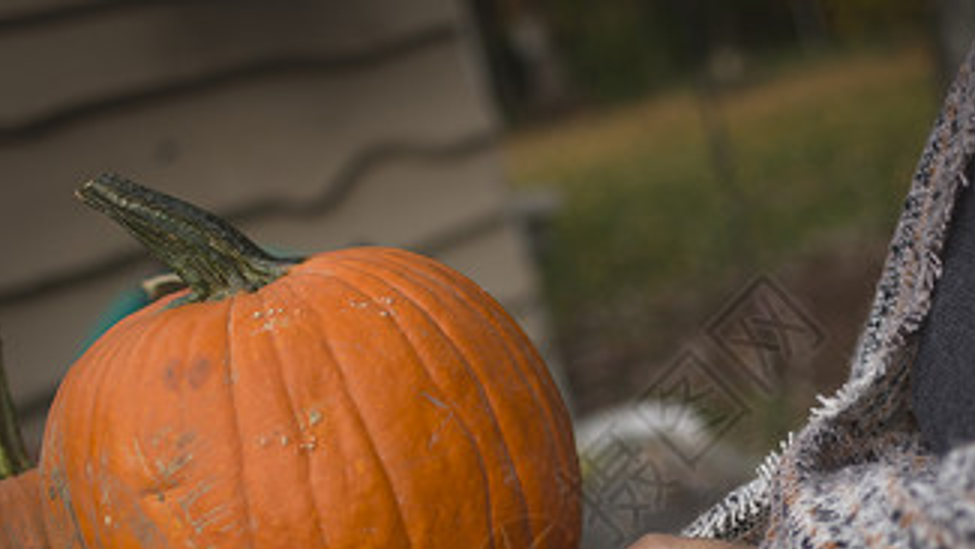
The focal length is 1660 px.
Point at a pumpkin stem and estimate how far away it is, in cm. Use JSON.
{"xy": [187, 238], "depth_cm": 81.3}
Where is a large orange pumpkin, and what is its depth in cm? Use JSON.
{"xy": [307, 490], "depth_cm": 77.6}
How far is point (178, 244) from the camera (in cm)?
81.8
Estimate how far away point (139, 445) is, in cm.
77.2
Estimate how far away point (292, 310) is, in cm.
80.0
